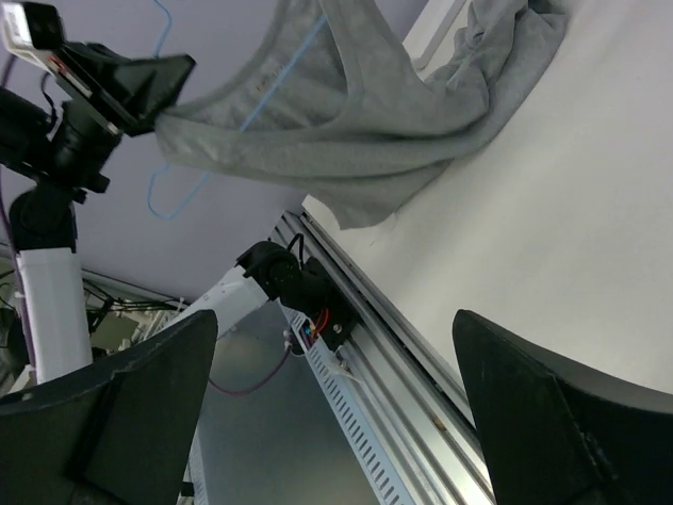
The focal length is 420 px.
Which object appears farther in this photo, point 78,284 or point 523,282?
point 78,284

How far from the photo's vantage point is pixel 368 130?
1.663ft

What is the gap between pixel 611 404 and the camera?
6.2 centimetres

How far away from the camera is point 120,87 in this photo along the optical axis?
0.416m

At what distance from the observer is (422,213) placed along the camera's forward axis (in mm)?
583

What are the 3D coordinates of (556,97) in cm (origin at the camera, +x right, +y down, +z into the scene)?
(25.5, -18.0, 47.9)

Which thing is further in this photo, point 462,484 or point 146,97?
point 146,97

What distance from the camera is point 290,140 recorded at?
48.3 centimetres

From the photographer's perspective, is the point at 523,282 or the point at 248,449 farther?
the point at 248,449

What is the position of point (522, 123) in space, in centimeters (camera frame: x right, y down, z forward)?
(22.6, -15.8, 50.5)

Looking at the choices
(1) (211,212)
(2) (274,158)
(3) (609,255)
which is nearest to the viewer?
(3) (609,255)

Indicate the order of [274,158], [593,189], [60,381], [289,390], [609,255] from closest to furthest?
[60,381] → [609,255] → [593,189] → [274,158] → [289,390]

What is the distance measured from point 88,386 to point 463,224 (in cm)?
48.9

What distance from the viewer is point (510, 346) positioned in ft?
0.330

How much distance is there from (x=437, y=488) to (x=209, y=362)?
36.9cm

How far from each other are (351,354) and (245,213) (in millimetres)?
445

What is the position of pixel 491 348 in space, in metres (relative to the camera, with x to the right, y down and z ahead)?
(0.042, 0.026, 0.112)

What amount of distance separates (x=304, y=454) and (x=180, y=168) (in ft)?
1.838

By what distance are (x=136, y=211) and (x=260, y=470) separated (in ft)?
1.729

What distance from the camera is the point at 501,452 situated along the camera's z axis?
106mm

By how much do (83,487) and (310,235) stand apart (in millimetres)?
746

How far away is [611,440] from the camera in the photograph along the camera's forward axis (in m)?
0.062

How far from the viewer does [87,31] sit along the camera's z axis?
656 millimetres
